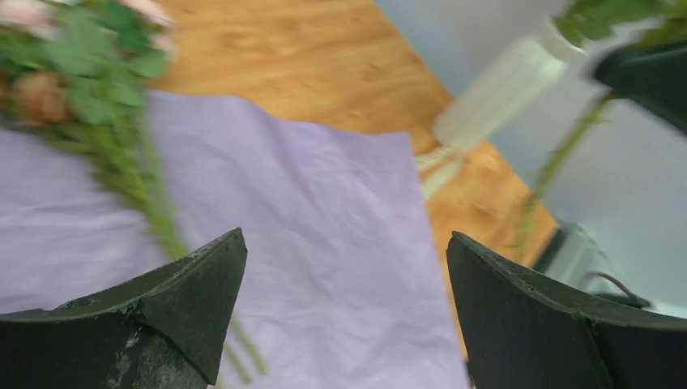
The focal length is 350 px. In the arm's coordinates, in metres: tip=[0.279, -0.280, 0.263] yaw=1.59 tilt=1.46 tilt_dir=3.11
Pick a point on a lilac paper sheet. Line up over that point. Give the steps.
Lilac paper sheet: at (342, 311)
Where the gripper would land: (244, 337)
Error right in the picture ~ 0.104 m
Error up in the picture ~ 0.037 m
Picture right, in the arm's axes = (cos(yaw), sin(yaw)) = (cos(1.59), sin(1.59)) = (-0.019, 1.000)
Picture up, in the arm's axes = (-sin(yaw), cos(yaw)) = (-1.000, -0.019)
Move = error right * picture right + error up * picture up = 0.104 * (-0.019, 1.000) + 0.037 * (-1.000, -0.019) = (-0.039, 0.103) m
Goal = tip + move = (0.279, -0.280) + (-0.039, 0.103) = (0.240, -0.177) m
Length of the move = sqrt((-0.039)**2 + 0.103**2) = 0.110 m
Lined up already (within 0.02 m)? 0.110 >= 0.02, so no
